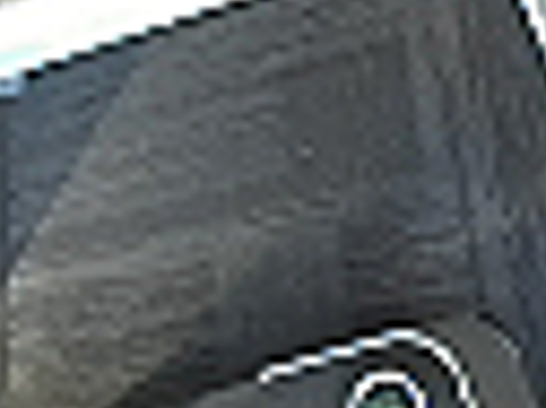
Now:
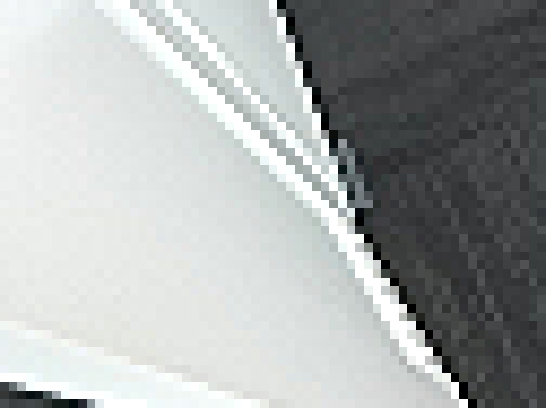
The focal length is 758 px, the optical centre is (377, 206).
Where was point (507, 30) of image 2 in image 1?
out of view
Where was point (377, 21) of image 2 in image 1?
out of view
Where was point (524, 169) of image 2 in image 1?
out of view
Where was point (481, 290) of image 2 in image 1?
out of view
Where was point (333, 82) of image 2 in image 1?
out of view
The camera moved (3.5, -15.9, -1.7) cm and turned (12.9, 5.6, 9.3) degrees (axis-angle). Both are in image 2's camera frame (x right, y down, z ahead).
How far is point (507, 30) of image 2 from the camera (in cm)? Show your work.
In image 1: out of view, so can't triangulate
Depth ~ 100.0 cm
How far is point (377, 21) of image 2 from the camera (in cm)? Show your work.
In image 1: out of view, so can't triangulate
Depth ~ 107.2 cm
